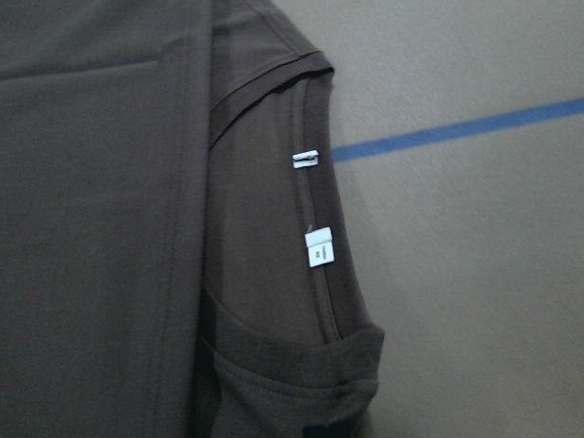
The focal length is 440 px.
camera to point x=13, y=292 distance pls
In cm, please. 24.8 cm
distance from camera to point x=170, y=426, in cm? 19.8 cm
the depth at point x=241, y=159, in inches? 10.2 in
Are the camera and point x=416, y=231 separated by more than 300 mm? no
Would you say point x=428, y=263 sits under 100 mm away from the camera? no
